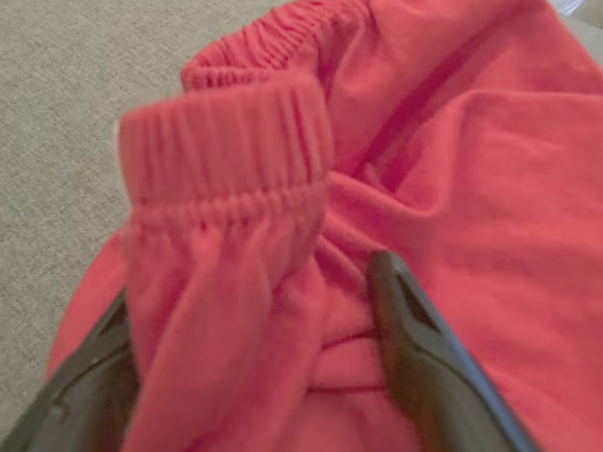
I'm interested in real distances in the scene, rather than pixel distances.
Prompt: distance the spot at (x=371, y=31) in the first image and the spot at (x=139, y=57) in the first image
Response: 10.7 centimetres

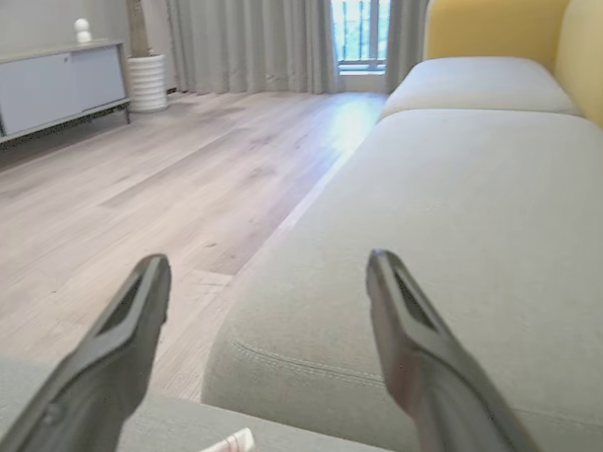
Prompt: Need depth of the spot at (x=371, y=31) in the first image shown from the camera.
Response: 12.3 centimetres

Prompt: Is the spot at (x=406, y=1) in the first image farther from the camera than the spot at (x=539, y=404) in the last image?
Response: No

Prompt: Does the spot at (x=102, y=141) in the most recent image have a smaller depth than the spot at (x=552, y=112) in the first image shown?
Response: No

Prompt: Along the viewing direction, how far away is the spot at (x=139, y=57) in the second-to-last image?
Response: 19.0 centimetres

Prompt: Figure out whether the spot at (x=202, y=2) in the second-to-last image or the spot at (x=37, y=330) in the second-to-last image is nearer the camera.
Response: The spot at (x=37, y=330) in the second-to-last image

